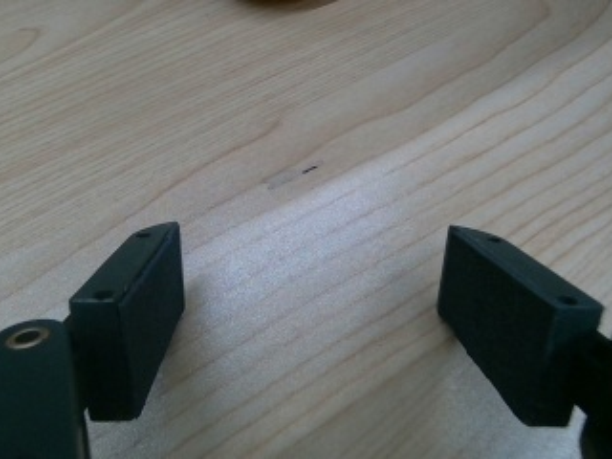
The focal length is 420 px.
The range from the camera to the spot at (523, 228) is 123 millimetres.
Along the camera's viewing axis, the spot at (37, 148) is 124 millimetres out.
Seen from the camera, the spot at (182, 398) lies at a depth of 93 millimetres.
